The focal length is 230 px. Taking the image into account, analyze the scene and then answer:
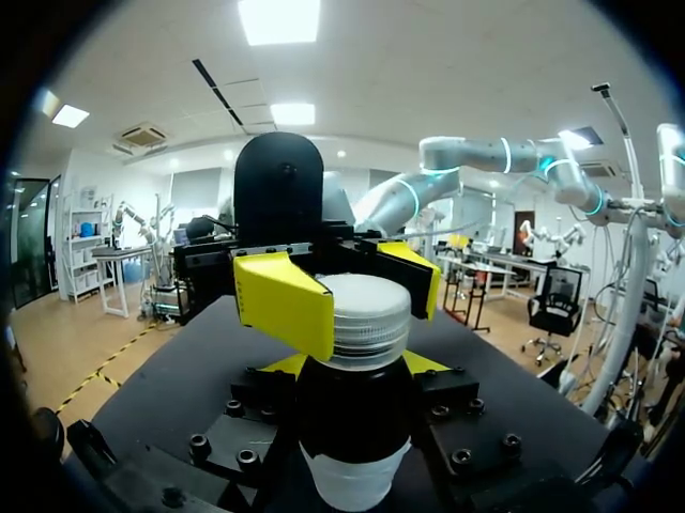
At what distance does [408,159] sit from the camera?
366.6cm

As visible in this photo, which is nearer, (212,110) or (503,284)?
(212,110)

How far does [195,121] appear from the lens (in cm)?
203.1

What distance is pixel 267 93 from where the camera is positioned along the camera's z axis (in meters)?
1.79

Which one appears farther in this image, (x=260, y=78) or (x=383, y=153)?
(x=383, y=153)

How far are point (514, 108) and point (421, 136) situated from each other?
4.856 ft

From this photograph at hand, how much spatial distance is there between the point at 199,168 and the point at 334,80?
11.891 feet

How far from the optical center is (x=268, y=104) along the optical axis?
2014 millimetres

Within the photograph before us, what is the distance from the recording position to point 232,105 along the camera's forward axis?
6.177 ft

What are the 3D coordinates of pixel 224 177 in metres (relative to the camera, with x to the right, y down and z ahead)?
(-2.563, -1.762, 3.873)

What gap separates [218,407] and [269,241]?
24.2 centimetres

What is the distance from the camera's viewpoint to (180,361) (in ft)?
0.93

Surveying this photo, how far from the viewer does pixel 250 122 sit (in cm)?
239.3

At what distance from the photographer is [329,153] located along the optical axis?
3.56 metres

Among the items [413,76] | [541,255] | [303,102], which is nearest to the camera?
[413,76]

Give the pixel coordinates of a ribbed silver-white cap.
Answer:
(366, 312)

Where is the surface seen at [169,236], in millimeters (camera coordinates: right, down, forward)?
(-2272, -347, 2179)

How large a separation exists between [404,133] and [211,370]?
10.924 ft
